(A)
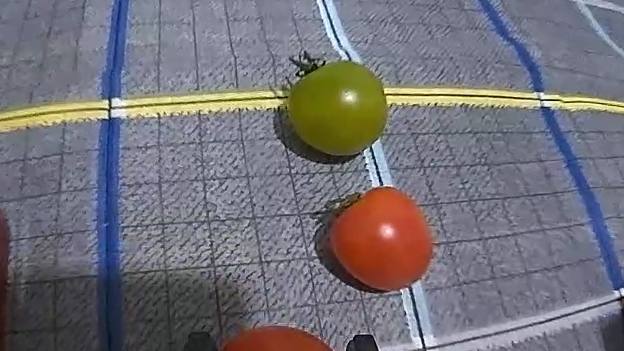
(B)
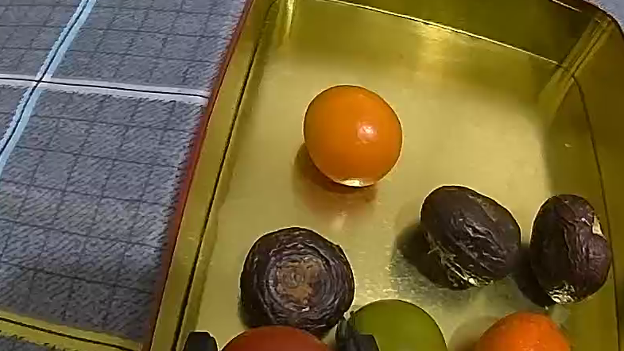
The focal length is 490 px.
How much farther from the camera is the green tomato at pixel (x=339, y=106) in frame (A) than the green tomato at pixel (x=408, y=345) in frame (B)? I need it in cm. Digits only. 3.6
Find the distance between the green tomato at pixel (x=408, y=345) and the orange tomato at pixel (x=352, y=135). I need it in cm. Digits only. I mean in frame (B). 7.3
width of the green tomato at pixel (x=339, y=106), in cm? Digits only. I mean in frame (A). 3.8
